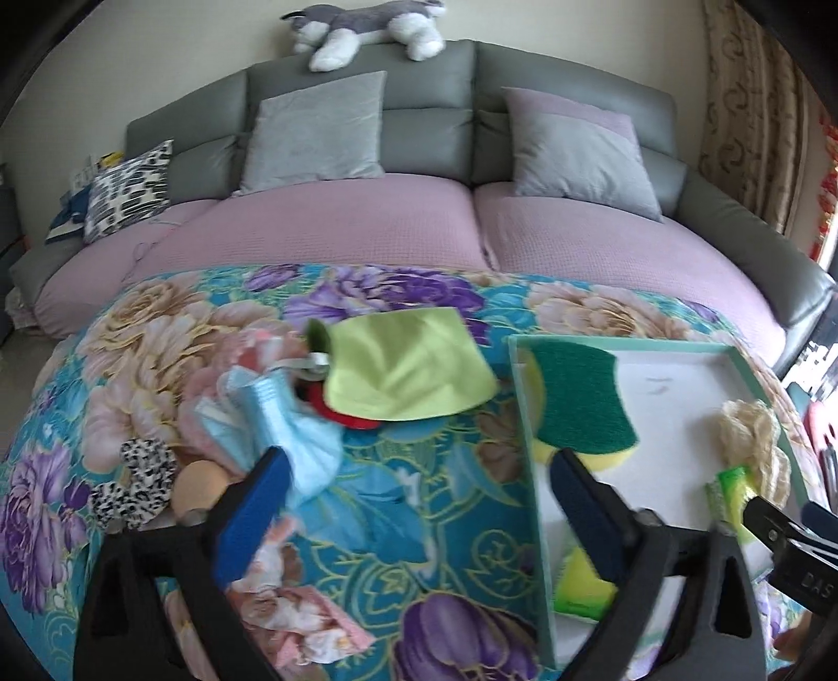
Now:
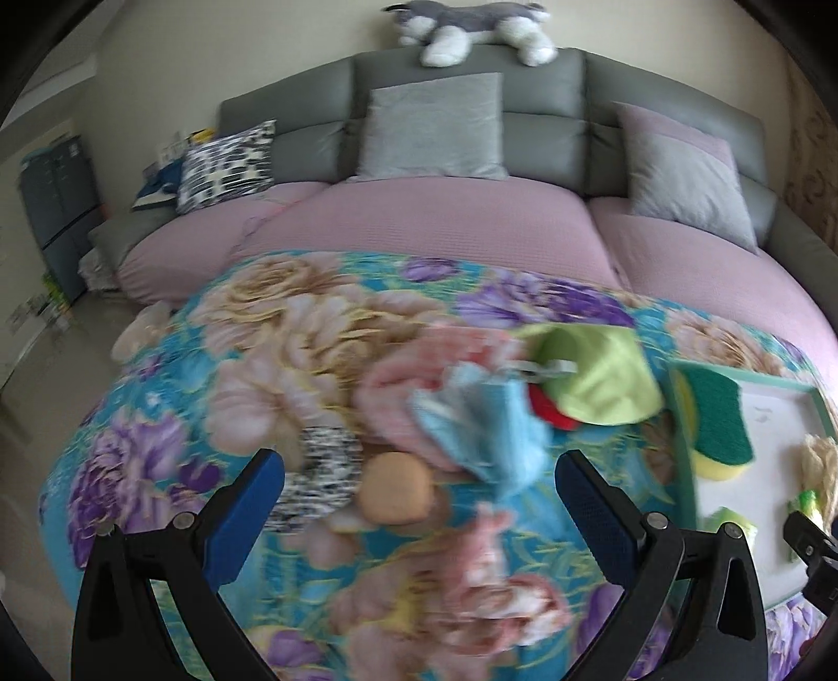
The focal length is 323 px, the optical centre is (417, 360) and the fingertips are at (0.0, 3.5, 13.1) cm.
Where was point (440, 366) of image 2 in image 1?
[219, 372]
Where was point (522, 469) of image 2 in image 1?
[298, 473]
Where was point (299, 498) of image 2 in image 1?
[119, 504]
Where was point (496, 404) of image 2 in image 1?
[251, 406]
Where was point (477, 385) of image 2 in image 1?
[239, 388]
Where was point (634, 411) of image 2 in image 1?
[456, 400]
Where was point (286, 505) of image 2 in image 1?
[114, 510]
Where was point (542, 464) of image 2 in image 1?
[333, 468]
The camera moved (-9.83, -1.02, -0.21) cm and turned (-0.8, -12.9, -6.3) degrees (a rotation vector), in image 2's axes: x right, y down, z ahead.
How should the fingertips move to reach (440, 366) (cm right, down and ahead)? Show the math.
Match in image 1: (219, 372)
Lens distortion: too large to triangulate
Estimated depth ≈ 20.5 cm
Right of the camera = (x − centre x) × depth / focal length = (440 − 417) × 20.5 / 323 = 1.5 cm
Down from the camera = (y − centre y) × depth / focal length = (366 − 360) × 20.5 / 323 = 0.4 cm
From the fingertips = (right, down, depth) − fingertips = (1.5, 0.4, 20.5) − (0.0, 3.5, 13.1) = (1.5, -3.1, 7.4) cm
Between the fingers? no
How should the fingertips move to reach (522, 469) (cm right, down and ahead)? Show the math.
Match in image 1: (298, 473)
Lens distortion: too large to triangulate
Estimated depth ≈ 18.2 cm
Right of the camera ≈ 6.4 cm
Down from the camera ≈ 6.6 cm
From the fingertips = (right, down, depth) − fingertips = (6.4, 6.6, 18.2) − (0.0, 3.5, 13.1) = (6.4, 3.1, 5.1) cm
Between the fingers? no
